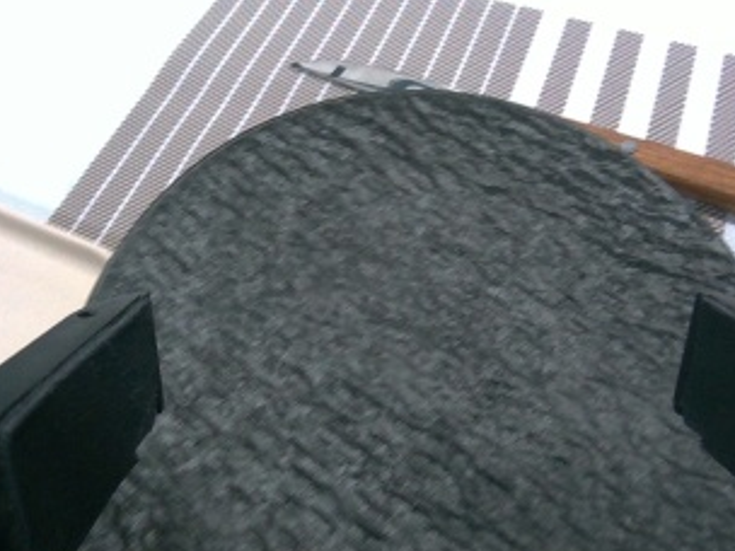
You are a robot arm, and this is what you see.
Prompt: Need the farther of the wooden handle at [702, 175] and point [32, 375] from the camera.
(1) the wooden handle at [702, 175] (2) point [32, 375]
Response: (1)

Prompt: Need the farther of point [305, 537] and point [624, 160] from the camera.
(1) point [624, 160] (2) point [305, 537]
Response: (1)

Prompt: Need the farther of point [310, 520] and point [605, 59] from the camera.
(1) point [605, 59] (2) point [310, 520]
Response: (1)

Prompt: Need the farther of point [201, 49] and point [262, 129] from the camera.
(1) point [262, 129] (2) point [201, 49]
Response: (2)

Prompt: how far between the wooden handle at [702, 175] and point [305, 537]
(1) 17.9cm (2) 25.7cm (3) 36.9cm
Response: (1)

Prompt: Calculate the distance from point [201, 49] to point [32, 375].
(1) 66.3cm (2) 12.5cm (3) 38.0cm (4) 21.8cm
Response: (4)

